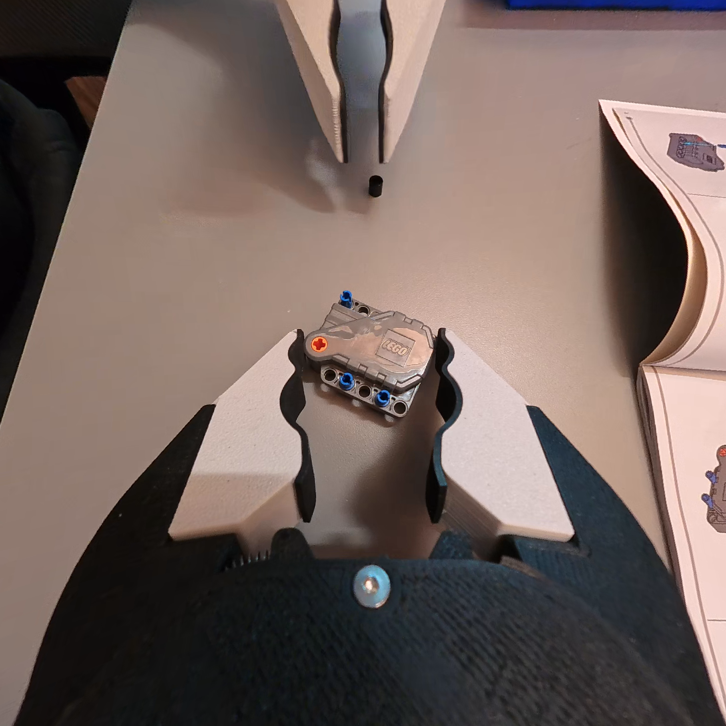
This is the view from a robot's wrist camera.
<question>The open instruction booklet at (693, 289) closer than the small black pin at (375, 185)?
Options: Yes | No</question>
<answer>Yes</answer>
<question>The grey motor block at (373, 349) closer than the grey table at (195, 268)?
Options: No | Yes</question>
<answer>Yes</answer>
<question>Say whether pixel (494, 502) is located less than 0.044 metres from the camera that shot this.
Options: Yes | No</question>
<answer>No</answer>
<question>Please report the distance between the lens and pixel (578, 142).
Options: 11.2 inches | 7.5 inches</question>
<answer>7.5 inches</answer>
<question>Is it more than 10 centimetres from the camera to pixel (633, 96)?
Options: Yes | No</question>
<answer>Yes</answer>
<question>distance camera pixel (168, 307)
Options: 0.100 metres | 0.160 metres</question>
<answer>0.160 metres</answer>
